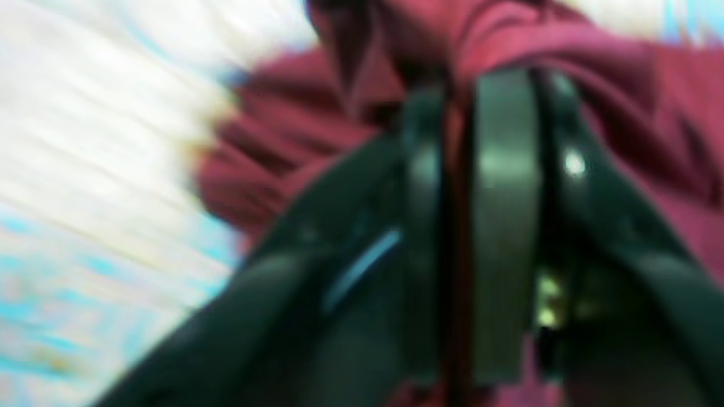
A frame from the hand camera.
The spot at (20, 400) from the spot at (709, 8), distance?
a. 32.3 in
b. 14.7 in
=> b
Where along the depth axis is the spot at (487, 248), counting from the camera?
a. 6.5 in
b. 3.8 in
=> b
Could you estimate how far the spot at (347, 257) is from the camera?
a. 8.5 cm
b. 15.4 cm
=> a
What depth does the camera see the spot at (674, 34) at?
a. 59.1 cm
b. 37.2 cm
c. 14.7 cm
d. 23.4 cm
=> b
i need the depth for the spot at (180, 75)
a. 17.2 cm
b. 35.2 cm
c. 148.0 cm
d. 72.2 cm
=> b
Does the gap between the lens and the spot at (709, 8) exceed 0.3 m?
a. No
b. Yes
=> b
